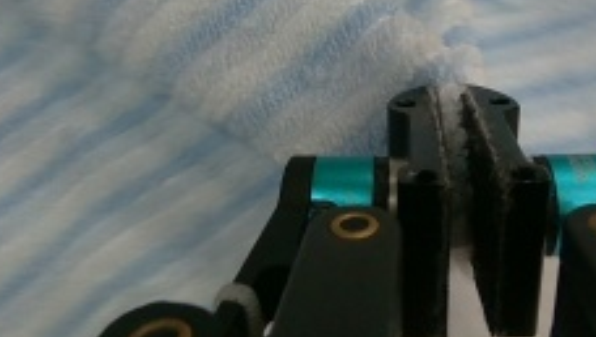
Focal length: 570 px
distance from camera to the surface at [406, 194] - 8.0 cm
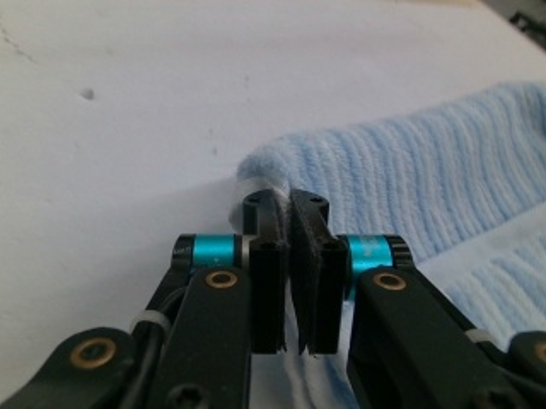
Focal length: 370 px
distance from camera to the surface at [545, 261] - 18.8 cm
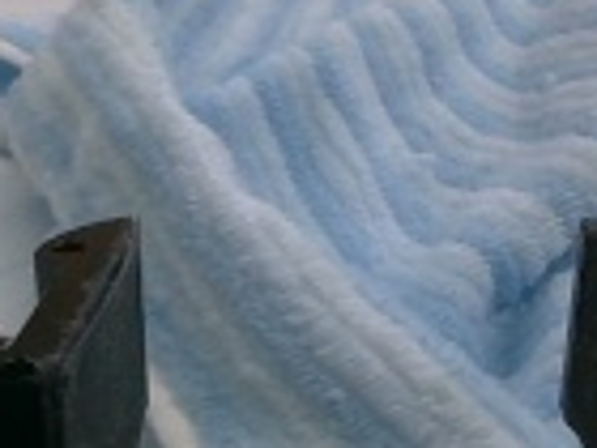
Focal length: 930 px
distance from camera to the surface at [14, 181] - 22.9 cm
